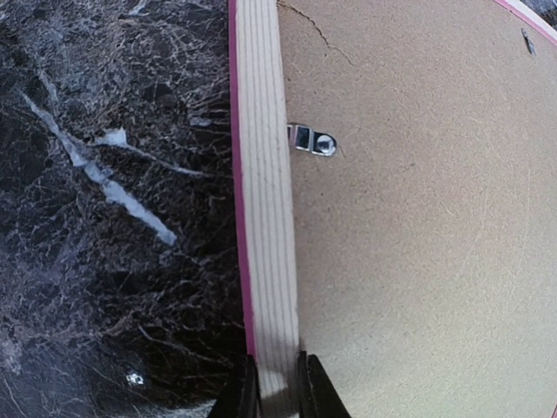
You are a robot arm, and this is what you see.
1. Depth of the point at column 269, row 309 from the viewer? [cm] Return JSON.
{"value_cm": 8.5}
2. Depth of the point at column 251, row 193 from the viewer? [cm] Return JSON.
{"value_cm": 8.7}
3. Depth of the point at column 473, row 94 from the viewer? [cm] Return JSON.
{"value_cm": 12.1}
